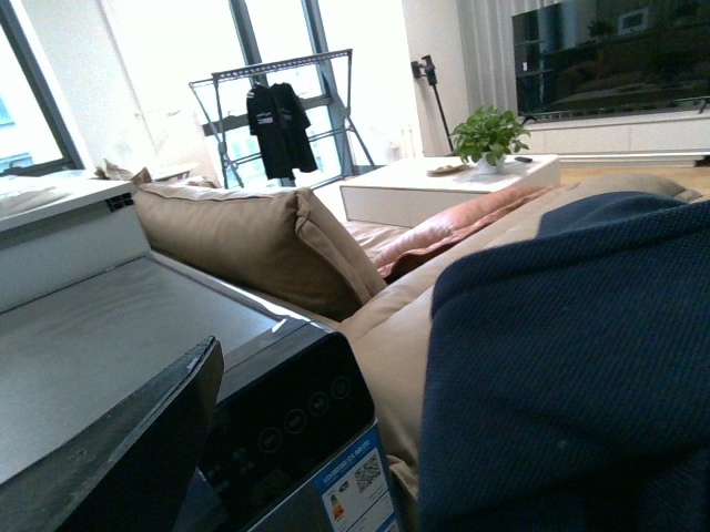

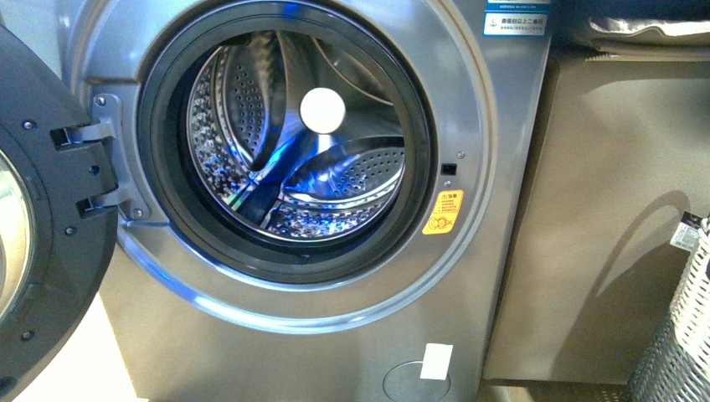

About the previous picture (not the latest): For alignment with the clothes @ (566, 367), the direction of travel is right.
